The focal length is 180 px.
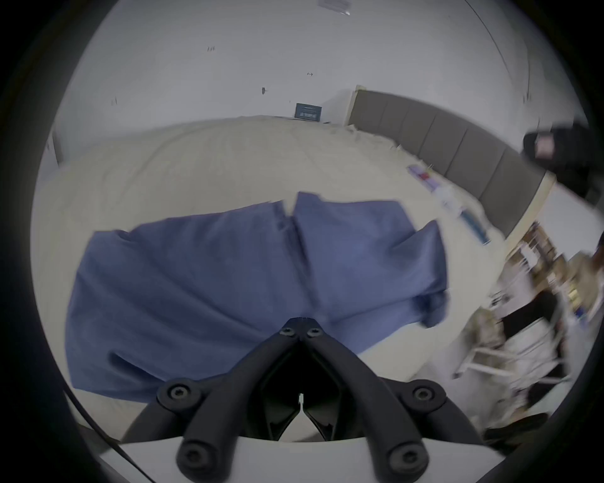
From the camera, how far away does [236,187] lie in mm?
247

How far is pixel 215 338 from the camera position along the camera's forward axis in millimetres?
110

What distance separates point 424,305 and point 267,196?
24.7cm

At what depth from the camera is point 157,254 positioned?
0.426ft

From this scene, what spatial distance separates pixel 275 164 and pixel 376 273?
27.8cm

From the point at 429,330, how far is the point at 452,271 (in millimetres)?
146

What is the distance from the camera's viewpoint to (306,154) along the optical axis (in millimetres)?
405

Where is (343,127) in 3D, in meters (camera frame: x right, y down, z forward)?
(0.236, -0.659, 0.876)

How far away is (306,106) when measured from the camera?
37.10 inches

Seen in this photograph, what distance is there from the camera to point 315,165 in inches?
14.32

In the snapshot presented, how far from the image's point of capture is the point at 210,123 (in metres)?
0.562

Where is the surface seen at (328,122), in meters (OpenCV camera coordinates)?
(0.177, -0.805, 1.023)

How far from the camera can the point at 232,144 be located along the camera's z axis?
0.376m

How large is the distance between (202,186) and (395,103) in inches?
37.19

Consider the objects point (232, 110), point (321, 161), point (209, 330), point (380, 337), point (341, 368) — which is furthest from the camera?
point (232, 110)

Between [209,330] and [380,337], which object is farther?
[380,337]

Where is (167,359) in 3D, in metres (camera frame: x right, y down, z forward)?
(-0.100, 0.088, 0.087)

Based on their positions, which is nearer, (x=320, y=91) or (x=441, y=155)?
(x=441, y=155)

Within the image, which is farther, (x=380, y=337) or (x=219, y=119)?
(x=219, y=119)

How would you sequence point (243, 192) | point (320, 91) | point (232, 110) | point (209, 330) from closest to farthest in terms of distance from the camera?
point (209, 330)
point (243, 192)
point (232, 110)
point (320, 91)

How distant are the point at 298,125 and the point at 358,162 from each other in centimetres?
40.4

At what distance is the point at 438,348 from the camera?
139 mm

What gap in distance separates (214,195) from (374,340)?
0.841 feet
